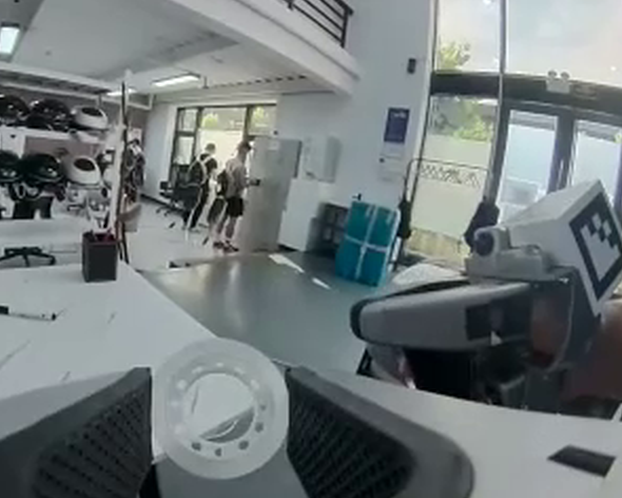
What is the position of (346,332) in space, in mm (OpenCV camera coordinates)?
(294, 656, 2583)

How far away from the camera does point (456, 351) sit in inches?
7.39

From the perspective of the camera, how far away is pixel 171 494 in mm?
969

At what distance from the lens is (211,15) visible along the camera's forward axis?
223.7 centimetres

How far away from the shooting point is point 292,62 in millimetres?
3325

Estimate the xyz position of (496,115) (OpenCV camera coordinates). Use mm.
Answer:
(2435, -1605, 3821)

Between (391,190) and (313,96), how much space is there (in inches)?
75.51

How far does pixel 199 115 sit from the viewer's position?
17.803 ft

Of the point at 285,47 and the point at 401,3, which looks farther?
the point at 401,3

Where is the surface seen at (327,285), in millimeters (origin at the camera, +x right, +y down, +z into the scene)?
(186, 397, 3526)

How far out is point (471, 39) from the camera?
377.9 cm

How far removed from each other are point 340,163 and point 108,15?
11.951 feet

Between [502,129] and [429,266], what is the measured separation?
3.052 meters

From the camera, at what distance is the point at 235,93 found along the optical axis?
5.200m

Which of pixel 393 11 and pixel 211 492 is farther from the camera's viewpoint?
pixel 393 11

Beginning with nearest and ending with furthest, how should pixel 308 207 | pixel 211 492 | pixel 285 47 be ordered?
1. pixel 211 492
2. pixel 285 47
3. pixel 308 207

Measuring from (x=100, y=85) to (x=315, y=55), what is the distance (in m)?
2.660

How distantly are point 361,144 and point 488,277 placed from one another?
4.556m

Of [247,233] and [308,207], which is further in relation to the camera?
[247,233]

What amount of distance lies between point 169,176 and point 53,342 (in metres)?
5.686

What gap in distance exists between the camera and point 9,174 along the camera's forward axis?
4.867 ft

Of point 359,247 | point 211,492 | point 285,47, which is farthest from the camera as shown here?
point 359,247

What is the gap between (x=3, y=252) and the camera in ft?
7.959
